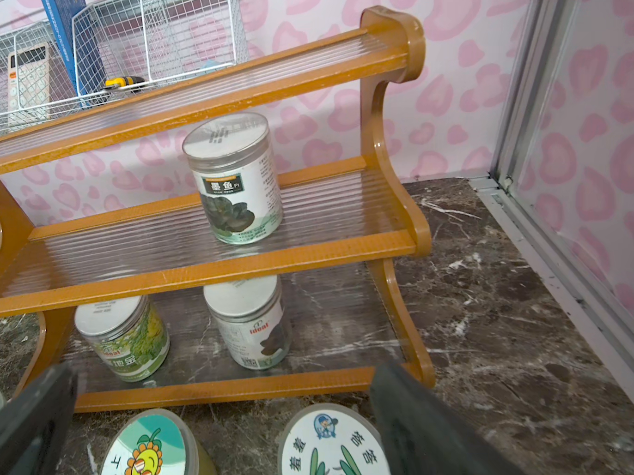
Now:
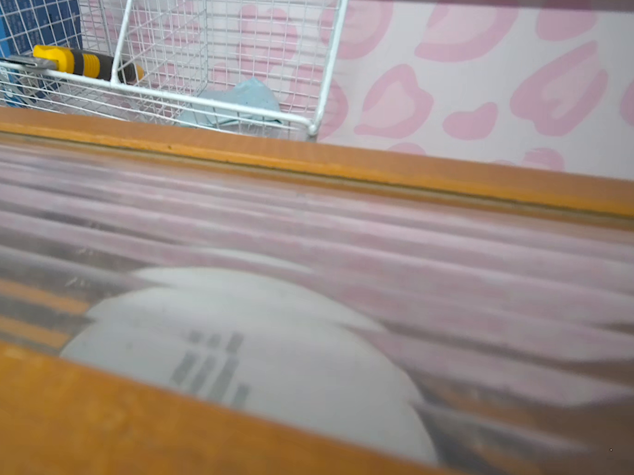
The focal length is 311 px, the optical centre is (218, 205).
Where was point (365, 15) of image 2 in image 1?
[255, 5]
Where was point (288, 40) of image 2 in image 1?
[219, 32]
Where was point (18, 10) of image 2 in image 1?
[87, 69]
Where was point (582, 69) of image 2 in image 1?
out of view
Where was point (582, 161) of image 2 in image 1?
hidden
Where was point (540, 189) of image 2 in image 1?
[292, 52]
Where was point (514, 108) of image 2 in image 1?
[345, 22]
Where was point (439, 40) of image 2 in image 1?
[295, 3]
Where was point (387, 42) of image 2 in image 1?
[271, 14]
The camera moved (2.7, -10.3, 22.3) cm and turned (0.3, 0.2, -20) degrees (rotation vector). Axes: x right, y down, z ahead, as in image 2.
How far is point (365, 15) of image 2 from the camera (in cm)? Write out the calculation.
Match in image 1: (255, 5)
Lens distortion: small, but non-square pixels can throw off triangulation
Depth ≈ 26.4 cm
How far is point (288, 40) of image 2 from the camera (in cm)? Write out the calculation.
Match in image 1: (219, 32)
Lens distortion: small, but non-square pixels can throw off triangulation
Depth ≈ 29.8 cm
